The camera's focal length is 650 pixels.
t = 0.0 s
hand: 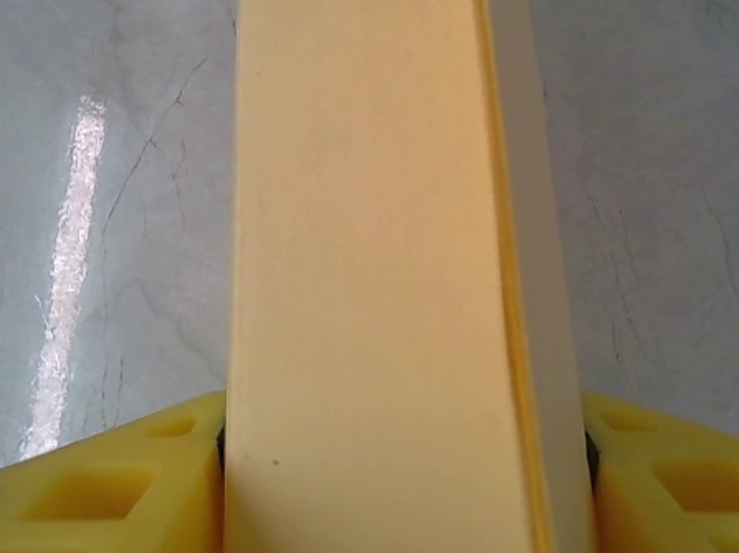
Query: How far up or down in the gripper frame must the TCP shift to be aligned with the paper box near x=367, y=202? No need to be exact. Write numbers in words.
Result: Four centimetres up
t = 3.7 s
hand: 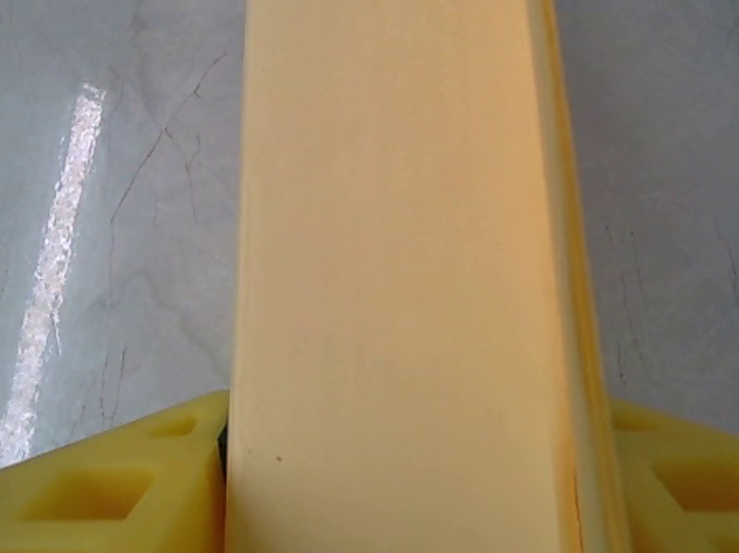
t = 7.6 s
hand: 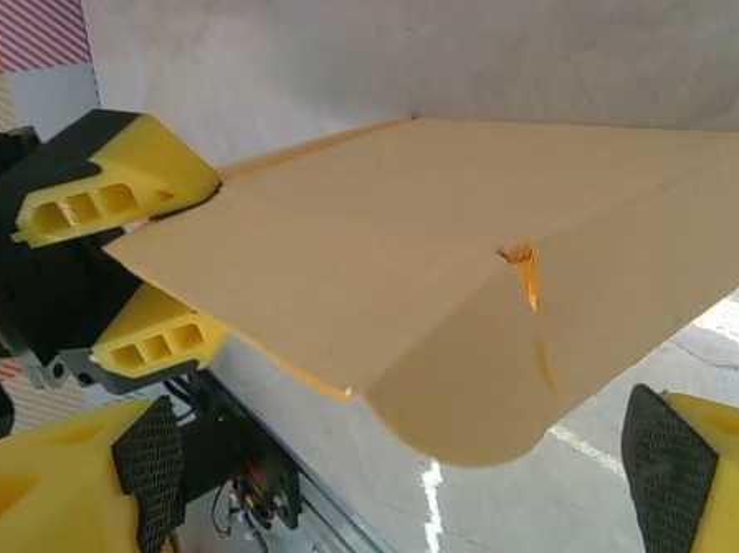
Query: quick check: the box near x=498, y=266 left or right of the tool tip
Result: Right
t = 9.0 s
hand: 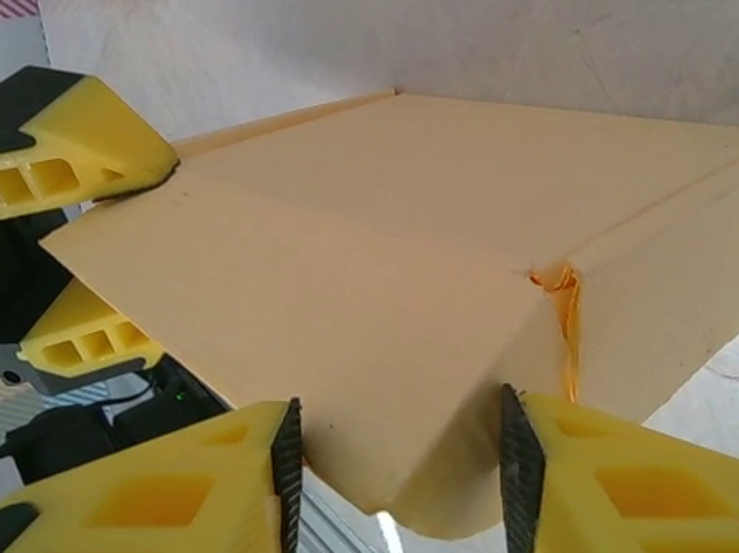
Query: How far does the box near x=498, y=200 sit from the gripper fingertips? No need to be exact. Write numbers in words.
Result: Six centimetres
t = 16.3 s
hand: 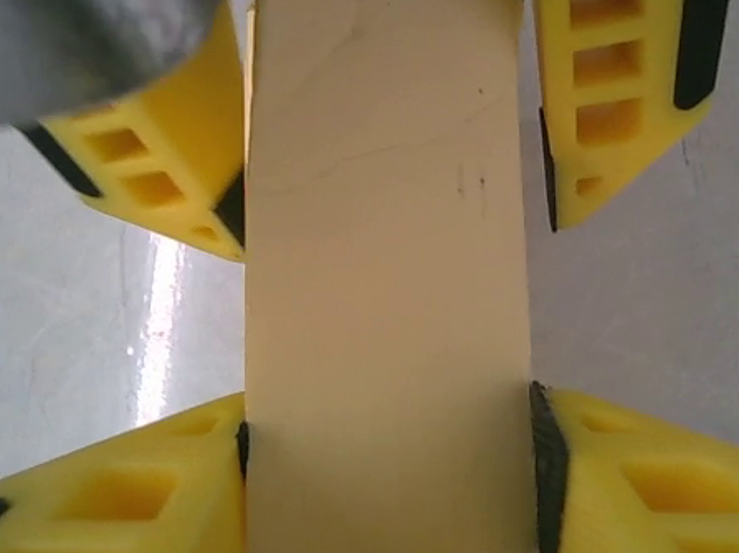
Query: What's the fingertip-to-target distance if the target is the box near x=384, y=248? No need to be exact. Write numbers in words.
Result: Three centimetres
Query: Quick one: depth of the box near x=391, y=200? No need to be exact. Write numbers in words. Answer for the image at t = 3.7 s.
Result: Eight centimetres
